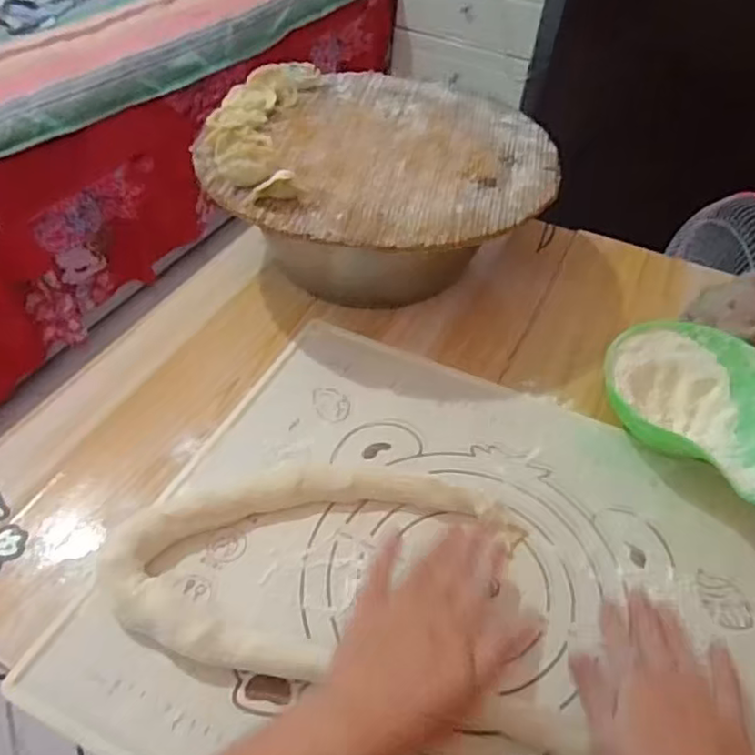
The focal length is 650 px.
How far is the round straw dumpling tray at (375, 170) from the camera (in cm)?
66.1
